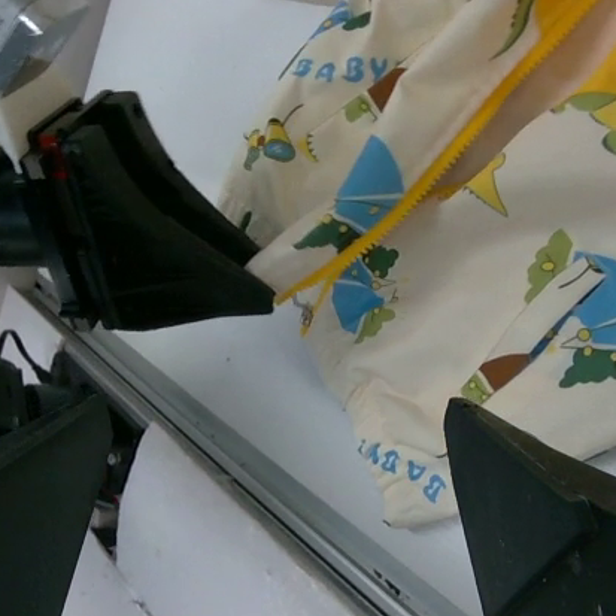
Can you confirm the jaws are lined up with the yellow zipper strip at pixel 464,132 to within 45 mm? no
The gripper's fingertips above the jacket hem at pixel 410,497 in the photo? Yes.
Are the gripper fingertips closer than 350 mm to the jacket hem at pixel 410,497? yes
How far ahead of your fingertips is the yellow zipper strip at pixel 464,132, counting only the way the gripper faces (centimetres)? 18.7 cm.
